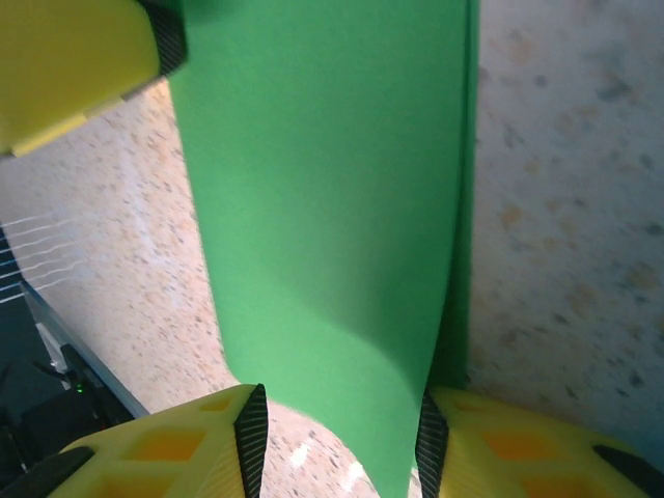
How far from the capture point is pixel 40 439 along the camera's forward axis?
368 millimetres

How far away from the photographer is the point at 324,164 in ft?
0.30

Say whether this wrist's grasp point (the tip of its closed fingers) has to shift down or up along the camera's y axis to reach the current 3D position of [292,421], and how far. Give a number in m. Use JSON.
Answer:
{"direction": "down", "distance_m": 0.028}

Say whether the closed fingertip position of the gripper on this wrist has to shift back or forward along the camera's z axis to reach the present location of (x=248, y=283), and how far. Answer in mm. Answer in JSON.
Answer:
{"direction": "forward", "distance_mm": 40}

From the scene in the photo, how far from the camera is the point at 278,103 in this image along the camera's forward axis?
0.311 feet

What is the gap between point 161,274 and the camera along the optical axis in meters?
0.19

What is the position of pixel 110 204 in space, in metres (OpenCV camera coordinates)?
(-0.112, -0.024, 0.203)

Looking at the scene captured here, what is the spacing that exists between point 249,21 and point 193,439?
88 millimetres

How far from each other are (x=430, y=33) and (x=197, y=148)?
0.275 ft

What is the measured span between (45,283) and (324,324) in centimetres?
46.2

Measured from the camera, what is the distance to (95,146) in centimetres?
18.9

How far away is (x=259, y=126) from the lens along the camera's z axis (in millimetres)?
102

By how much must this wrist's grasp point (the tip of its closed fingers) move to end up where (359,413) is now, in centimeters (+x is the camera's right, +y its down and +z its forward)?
(0.6, 1.2, 2.5)

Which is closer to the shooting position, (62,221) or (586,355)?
(586,355)

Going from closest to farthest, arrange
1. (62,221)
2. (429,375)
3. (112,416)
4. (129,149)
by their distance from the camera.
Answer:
1. (429,375)
2. (129,149)
3. (62,221)
4. (112,416)

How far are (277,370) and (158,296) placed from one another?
94mm

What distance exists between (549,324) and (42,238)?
0.42 meters

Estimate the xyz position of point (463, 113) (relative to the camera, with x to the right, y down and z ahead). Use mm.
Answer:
(21, -23, 67)

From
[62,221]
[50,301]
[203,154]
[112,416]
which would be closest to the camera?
[203,154]

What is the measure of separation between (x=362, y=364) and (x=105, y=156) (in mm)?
155

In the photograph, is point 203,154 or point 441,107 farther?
point 203,154

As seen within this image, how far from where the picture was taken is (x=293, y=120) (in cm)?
9.3

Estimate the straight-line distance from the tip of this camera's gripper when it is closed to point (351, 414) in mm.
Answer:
31

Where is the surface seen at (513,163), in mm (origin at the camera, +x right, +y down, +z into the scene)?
(29, -14, 65)

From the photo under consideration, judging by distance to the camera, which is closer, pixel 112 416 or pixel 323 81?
pixel 323 81

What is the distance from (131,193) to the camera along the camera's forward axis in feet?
0.59

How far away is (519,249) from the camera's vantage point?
6.9 centimetres
